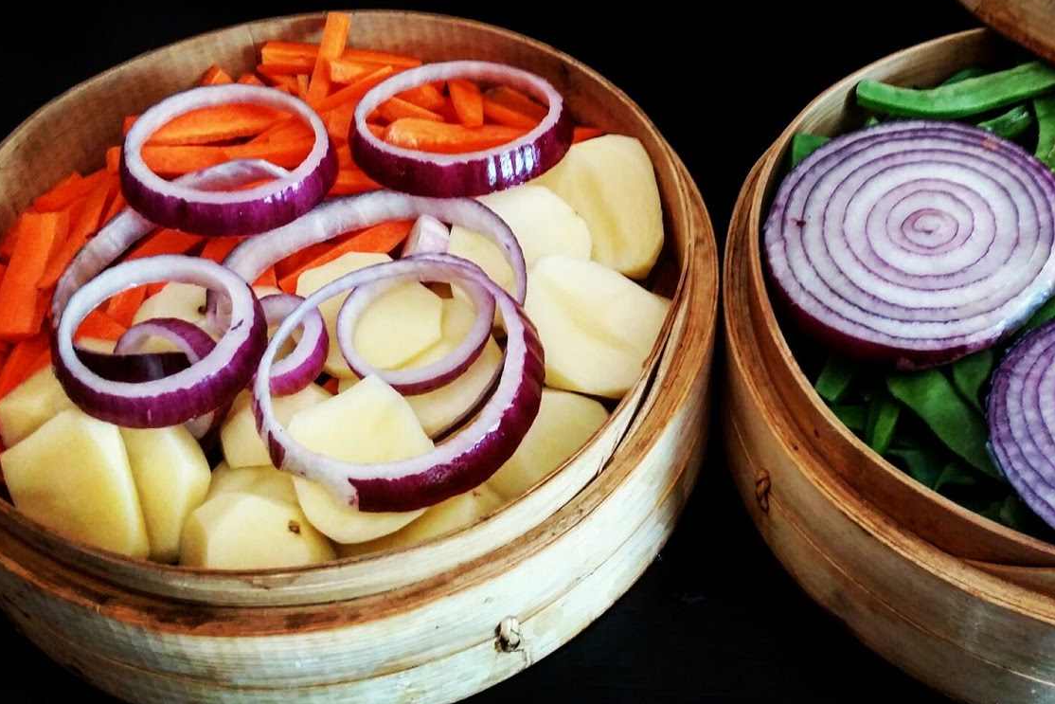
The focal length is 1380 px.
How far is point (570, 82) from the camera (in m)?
0.417
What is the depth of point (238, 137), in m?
0.406
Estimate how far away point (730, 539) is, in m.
0.370
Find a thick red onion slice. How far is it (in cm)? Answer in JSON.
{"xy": [920, 240], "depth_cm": 35.1}
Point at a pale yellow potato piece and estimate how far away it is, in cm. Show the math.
Position in the image: (358, 443)
Opposite edges: (338, 541), (374, 377)
Size in pixels = sqrt((374 - 338)^2 + (541 - 377)^2) = 168 px
True size: about 4.0 cm
Distance from the camera = focal length * true size / size in pixels = 1380 * 4.0 / 168 = 32.9 cm
